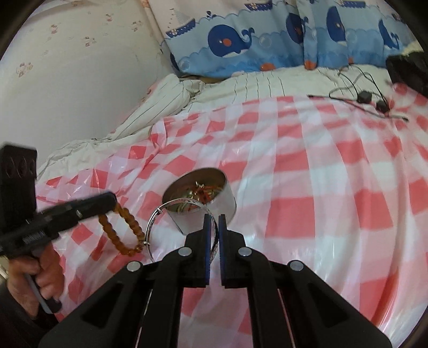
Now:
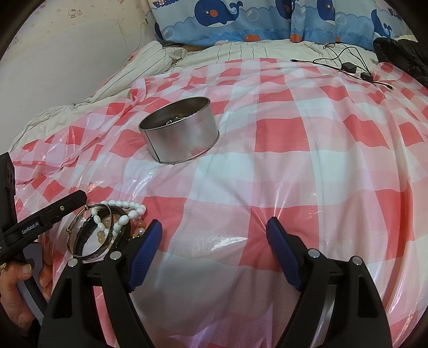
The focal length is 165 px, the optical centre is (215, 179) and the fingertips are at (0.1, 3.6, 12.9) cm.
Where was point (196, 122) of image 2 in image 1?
[216, 206]
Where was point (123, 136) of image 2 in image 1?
[147, 198]
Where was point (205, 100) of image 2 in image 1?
[223, 175]
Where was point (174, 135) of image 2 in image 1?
[197, 220]
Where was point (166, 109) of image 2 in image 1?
[187, 176]
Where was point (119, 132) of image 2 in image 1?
[144, 192]
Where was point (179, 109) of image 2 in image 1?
[199, 176]
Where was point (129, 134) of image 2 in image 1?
[153, 197]
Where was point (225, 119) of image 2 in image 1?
[242, 188]
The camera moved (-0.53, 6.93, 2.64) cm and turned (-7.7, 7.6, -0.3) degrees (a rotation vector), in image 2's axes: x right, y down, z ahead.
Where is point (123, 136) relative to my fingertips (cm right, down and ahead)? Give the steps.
In image 1: (147, 198)
Lens distortion: too large to triangulate
Estimated depth ≈ 23.6 cm
Right of the camera ≈ -15.2 cm
Down from the camera ≈ -7.2 cm
Offset = (right, down, depth) − fingertips = (-15.2, -7.2, 23.6) − (0.1, 3.6, 12.9) = (-15.3, -10.8, 10.7) cm
Is that point where the fingertips would close? no
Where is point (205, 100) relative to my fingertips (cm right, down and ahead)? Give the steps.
In image 1: (223, 175)
Lens distortion: too large to triangulate
Estimated depth ≈ 20.4 cm
Right of the camera ≈ -1.3 cm
Down from the camera ≈ -10.7 cm
Offset = (right, down, depth) − fingertips = (-1.3, -10.7, 20.4) − (0.1, 3.6, 12.9) = (-1.4, -14.3, 7.5) cm
Is that point where the fingertips would close? no
